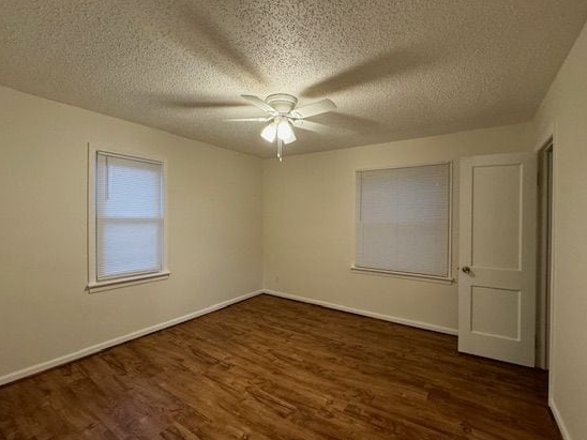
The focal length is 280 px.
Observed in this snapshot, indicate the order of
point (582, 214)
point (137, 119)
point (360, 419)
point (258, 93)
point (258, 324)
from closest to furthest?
point (582, 214) → point (360, 419) → point (258, 93) → point (137, 119) → point (258, 324)

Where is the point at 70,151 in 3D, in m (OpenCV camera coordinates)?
(-2.18, -0.67, 2.63)

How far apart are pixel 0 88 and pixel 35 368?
7.97 ft

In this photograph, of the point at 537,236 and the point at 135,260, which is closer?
the point at 537,236

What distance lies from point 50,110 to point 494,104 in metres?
4.12

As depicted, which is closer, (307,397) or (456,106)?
(307,397)

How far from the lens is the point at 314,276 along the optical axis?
4.54 meters

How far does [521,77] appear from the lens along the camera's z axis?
210 centimetres

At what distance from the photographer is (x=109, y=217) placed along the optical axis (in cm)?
295

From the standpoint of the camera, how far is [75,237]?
2677 millimetres

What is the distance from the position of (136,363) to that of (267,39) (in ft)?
9.83

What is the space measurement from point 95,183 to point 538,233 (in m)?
4.42

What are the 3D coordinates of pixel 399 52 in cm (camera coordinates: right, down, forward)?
(68, -108, 180)

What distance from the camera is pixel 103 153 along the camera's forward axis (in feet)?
9.46

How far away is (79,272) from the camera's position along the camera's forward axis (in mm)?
2704

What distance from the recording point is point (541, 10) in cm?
141

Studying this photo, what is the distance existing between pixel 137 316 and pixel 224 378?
1474mm

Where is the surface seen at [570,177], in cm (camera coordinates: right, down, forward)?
(170, -26, 174)

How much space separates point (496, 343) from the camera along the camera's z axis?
9.17 feet

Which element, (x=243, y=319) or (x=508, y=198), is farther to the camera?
(x=243, y=319)

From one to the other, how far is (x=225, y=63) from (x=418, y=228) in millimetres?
3008

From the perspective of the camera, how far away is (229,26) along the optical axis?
151 centimetres

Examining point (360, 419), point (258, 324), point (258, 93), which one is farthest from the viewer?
point (258, 324)
